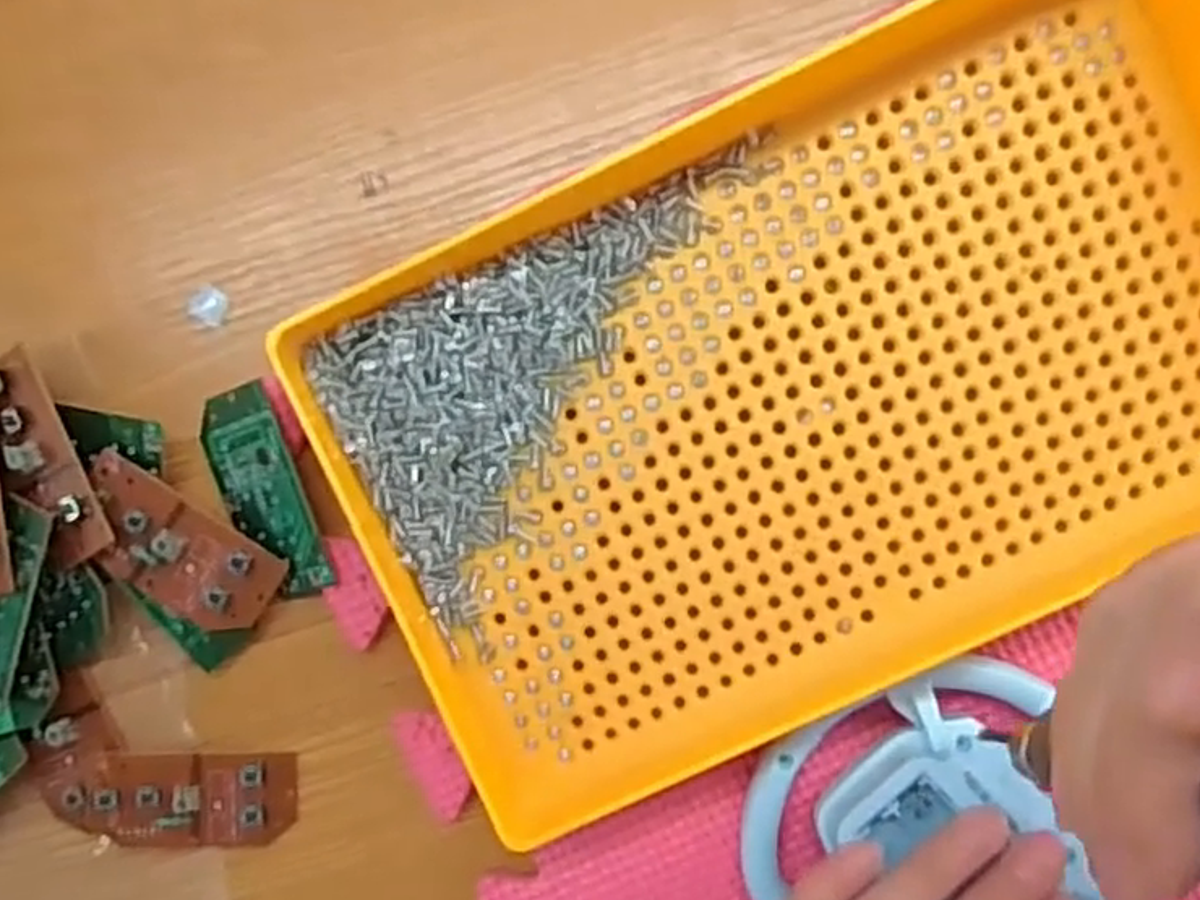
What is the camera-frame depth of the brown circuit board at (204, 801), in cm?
32.0
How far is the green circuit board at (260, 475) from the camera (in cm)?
31.0
